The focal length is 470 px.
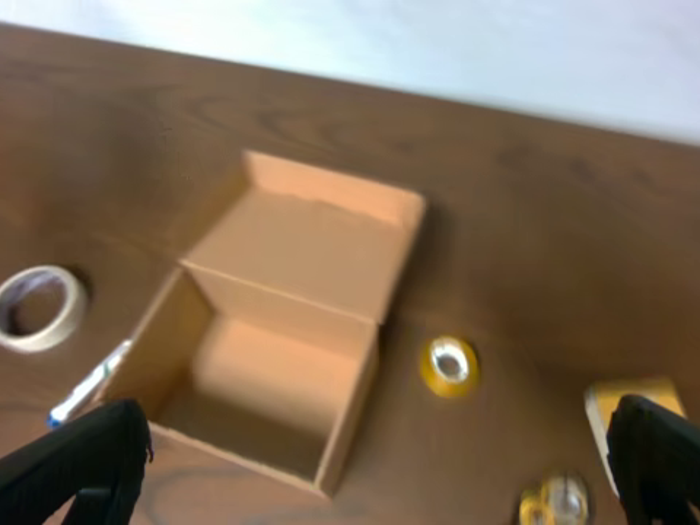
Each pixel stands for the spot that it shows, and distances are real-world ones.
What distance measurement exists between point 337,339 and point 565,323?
0.238m

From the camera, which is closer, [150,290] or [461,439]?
[461,439]

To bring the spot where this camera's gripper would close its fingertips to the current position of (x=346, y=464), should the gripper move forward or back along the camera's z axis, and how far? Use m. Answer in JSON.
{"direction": "forward", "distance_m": 0.339}

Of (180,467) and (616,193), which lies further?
(616,193)

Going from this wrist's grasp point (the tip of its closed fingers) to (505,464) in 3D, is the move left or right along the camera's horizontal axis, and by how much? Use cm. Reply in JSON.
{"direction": "right", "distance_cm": 13.6}

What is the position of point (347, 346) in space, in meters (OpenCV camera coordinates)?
(-0.001, 0.080, 0.456)

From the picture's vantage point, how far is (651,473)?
0.256 ft

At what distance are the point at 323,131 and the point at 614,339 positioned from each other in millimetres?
437

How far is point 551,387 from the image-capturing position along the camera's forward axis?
45.1 centimetres

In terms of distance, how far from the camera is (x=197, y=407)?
1.539 ft

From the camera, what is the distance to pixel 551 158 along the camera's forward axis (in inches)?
23.39

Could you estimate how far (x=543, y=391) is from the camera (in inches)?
17.73

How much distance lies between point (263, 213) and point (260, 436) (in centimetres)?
21.8

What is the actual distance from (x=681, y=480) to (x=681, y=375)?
0.471m

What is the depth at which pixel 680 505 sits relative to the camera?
7.4 centimetres

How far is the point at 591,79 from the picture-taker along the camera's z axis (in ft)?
1.882

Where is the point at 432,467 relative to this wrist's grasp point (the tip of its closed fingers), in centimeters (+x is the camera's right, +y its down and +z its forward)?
(7.0, 15.2, 33.1)

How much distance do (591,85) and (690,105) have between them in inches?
4.77

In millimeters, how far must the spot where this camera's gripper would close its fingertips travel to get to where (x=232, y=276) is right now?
351

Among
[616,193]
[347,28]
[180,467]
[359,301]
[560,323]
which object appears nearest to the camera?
[359,301]

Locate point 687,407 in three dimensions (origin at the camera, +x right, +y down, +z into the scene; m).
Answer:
(0.321, 0.138, 0.431)

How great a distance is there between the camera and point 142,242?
0.576 meters

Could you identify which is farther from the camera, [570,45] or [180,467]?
[570,45]

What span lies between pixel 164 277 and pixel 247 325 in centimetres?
12.0

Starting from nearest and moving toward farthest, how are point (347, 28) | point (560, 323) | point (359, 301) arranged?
1. point (359, 301)
2. point (560, 323)
3. point (347, 28)

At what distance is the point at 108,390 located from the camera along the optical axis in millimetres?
389

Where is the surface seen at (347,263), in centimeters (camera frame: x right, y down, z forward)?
(-0.1, 0.1, 44.4)
